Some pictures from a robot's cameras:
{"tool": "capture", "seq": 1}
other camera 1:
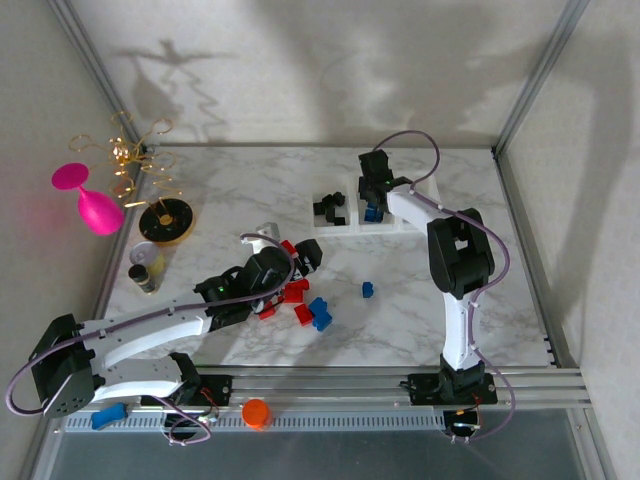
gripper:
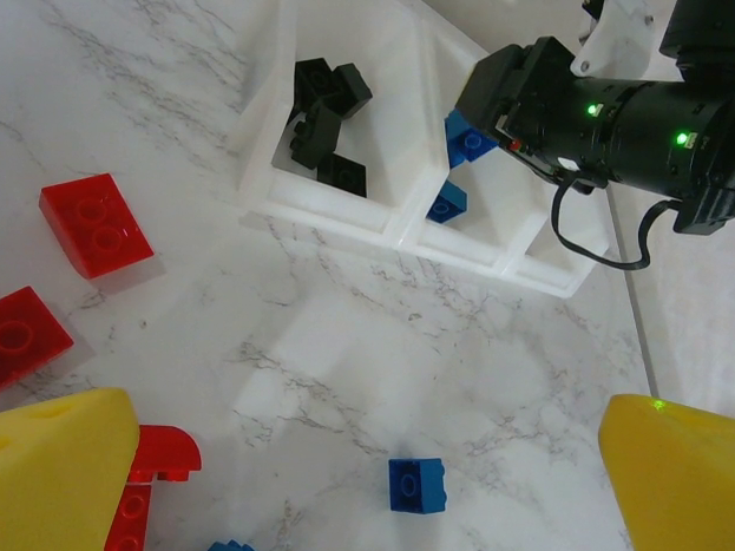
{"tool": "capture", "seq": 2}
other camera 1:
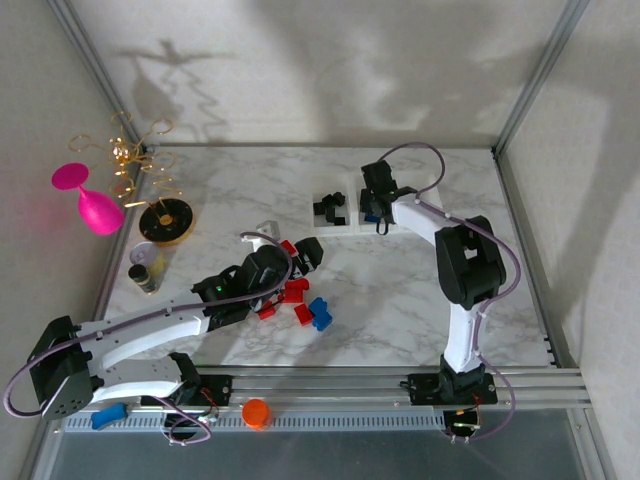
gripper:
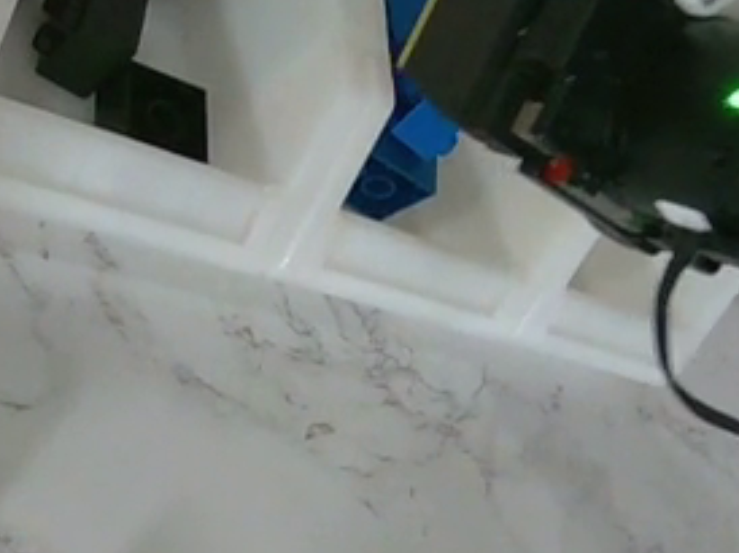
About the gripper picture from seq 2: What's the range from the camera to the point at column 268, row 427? approx. 35.5 centimetres
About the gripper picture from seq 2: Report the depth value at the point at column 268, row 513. approx. 34.2 centimetres
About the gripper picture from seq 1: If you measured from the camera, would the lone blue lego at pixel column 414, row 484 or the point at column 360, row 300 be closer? the lone blue lego at pixel column 414, row 484
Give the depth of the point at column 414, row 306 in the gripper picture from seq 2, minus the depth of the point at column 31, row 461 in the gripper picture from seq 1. 32.0 centimetres
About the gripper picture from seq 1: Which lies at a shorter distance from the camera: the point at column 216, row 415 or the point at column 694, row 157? the point at column 694, row 157
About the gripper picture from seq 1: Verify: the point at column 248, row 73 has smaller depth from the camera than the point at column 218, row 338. no
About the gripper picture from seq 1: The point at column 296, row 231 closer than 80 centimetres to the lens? yes
